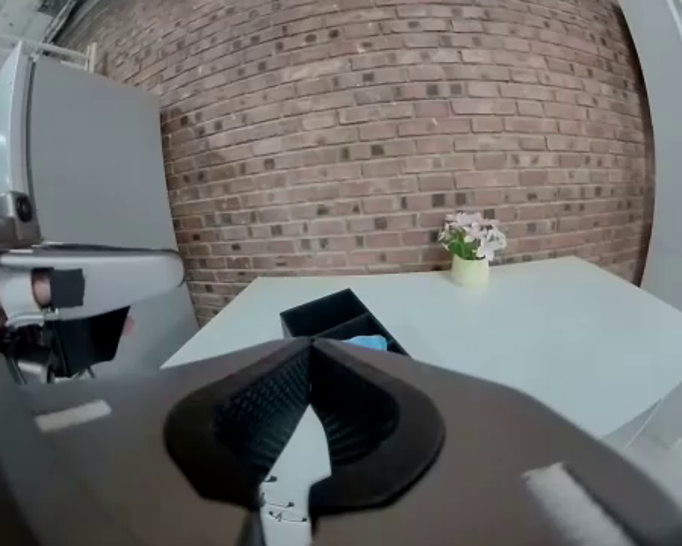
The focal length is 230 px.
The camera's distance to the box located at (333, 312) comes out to 39 cm.
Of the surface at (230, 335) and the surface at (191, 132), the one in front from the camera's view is the surface at (230, 335).
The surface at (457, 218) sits 63 cm from the camera.
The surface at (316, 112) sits 60 cm from the camera.
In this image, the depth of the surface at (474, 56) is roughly 48 cm.
